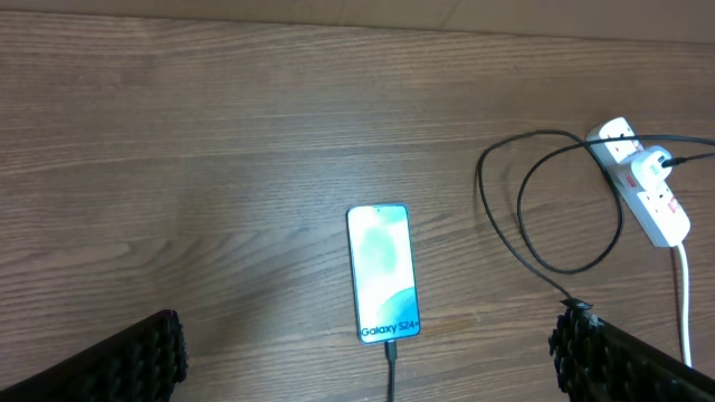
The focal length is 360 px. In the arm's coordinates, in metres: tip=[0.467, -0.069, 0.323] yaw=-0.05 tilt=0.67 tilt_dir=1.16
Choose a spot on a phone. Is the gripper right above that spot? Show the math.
Phone: pixel (378, 222)
Spot straight below the gripper: (276, 276)
Gap right in the image ≈ 0.115 m
Gap up in the image ≈ 0.064 m
Image right, in the arm's axes = (cos(yaw), sin(yaw)) = (cos(-0.05), sin(-0.05)) = (0.999, -0.050)
Image up, in the arm's axes = (-sin(yaw), cos(yaw)) = (0.050, 0.999)
Move = gap right * image right + gap up * image up = 0.115 * (0.999, -0.050) + 0.064 * (0.050, 0.999) = (0.118, 0.058) m
New position = tip + move = (0.467, -0.069) + (0.118, 0.058) = (0.585, -0.011) m
Length of the move = sqrt(0.118^2 + 0.058^2) = 0.131 m
Lined up (within 0.02 m)? 0.131 >= 0.02, so no
